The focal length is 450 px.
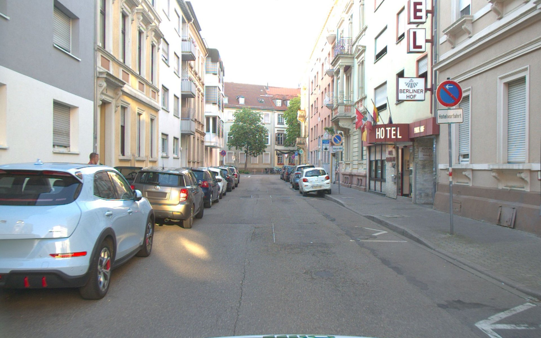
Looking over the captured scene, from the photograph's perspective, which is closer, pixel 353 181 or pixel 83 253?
pixel 83 253

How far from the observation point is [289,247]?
880 cm

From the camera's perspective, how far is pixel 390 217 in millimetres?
13336

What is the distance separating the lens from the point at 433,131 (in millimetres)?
15963

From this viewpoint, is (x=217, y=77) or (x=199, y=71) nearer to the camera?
(x=199, y=71)

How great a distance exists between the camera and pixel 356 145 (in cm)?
2975

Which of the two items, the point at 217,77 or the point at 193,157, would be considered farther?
the point at 217,77

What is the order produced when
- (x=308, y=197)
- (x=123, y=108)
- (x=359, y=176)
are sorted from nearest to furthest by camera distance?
1. (x=123, y=108)
2. (x=308, y=197)
3. (x=359, y=176)

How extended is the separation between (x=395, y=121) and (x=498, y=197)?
9.92 m

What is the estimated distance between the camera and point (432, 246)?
369 inches

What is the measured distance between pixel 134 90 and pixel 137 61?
59.4 inches

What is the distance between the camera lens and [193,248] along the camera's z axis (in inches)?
339

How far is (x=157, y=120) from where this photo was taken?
25.0m

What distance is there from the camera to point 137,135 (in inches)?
825

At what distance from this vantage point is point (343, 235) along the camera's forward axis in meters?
10.7

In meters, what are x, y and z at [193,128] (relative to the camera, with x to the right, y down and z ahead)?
(-5.97, -2.65, 33.59)

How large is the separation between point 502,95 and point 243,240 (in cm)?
760

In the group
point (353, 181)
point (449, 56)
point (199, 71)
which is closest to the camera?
point (449, 56)

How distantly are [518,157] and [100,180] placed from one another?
32.3 feet

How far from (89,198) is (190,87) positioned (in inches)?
1110

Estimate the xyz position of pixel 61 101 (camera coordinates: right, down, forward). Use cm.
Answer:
(-602, -175, 1284)

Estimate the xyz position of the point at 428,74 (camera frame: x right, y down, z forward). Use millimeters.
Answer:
(5771, -3290, 17065)

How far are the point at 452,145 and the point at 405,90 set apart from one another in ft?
9.49
